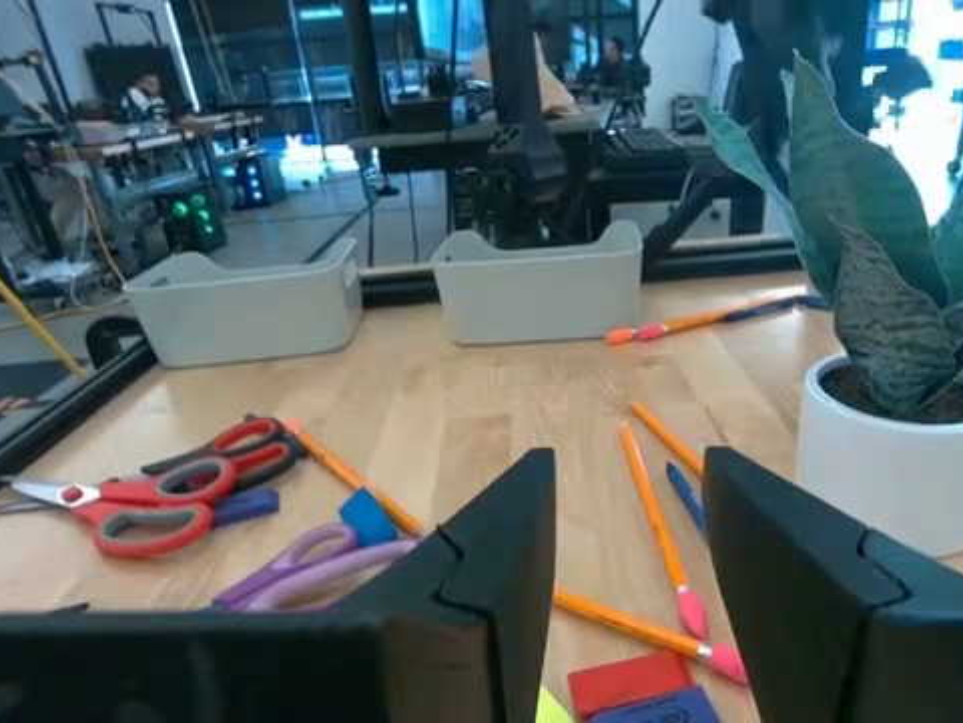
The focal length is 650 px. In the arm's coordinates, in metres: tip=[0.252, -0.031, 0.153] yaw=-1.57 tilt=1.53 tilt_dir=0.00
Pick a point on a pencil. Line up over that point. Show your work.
Pencil: pixel (685, 599)
Spot straight below the gripper: below the picture
Error right in the picture: about 0.031 m
Error up in the picture: about 0.140 m
Picture right, in the arm's axes = (cos(yaw), sin(yaw)) = (cos(-1.57), sin(-1.57)) = (0.001, -1.000)
Picture up, in the arm's axes = (-sin(yaw), cos(yaw)) = (1.000, 0.001)
Move = error right * picture right + error up * picture up = 0.031 * (0.001, -1.000) + 0.140 * (1.000, 0.001) = (0.140, -0.031) m
Goal = tip + move = (0.252, -0.031) + (0.140, -0.031) = (0.392, -0.062) m
Distance to move = sqrt(0.140^2 + (-0.031)^2) = 0.143 m
Lined up before the move (within 0.02 m)? 0.143 >= 0.02, so no
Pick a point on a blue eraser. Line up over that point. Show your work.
Blue eraser: pixel (364, 519)
Spot straight below the gripper: below the picture
Error right in the picture: about -0.139 m
Error up in the picture: about 0.213 m
Picture right, in the arm's axes = (cos(yaw), sin(yaw)) = (cos(-1.57), sin(-1.57)) = (0.001, -1.000)
Picture up, in the arm's axes = (-sin(yaw), cos(yaw)) = (1.000, 0.001)
Move = error right * picture right + error up * picture up = -0.139 * (0.001, -1.000) + 0.213 * (1.000, 0.001) = (0.213, 0.139) m
Goal = tip + move = (0.252, -0.031) + (0.213, 0.139) = (0.465, 0.108) m
Distance to move = sqrt(0.213^2 + 0.139^2) = 0.254 m
Lined up before the move (within 0.02 m)? 0.254 >= 0.02, so no
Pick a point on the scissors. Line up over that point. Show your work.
Scissors: pixel (293, 579)
Spot straight below the gripper: below the picture
Error right in the picture: about -0.156 m
Error up in the picture: about 0.158 m
Picture right, in the arm's axes = (cos(yaw), sin(yaw)) = (cos(-1.57), sin(-1.57)) = (0.001, -1.000)
Picture up, in the arm's axes = (-sin(yaw), cos(yaw)) = (1.000, 0.001)
Move = error right * picture right + error up * picture up = -0.156 * (0.001, -1.000) + 0.158 * (1.000, 0.001) = (0.158, 0.156) m
Goal = tip + move = (0.252, -0.031) + (0.158, 0.156) = (0.410, 0.125) m
Distance to move = sqrt(0.158^2 + 0.156^2) = 0.222 m
Lined up before the move (within 0.02 m)? 0.222 >= 0.02, so no
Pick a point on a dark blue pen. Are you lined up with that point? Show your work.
Dark blue pen: pixel (681, 485)
Spot straight below the gripper: below the picture
Error right in the picture: about 0.043 m
Error up in the picture: about 0.230 m
Picture right, in the arm's axes = (cos(yaw), sin(yaw)) = (cos(-1.57), sin(-1.57)) = (0.001, -1.000)
Picture up, in the arm's axes = (-sin(yaw), cos(yaw)) = (1.000, 0.001)
Move = error right * picture right + error up * picture up = 0.043 * (0.001, -1.000) + 0.230 * (1.000, 0.001) = (0.230, -0.043) m
Goal = tip + move = (0.252, -0.031) + (0.230, -0.043) = (0.482, -0.074) m
Distance to move = sqrt(0.230^2 + (-0.043)^2) = 0.234 m
Lined up (within 0.02 m)? 0.234 >= 0.02, so no
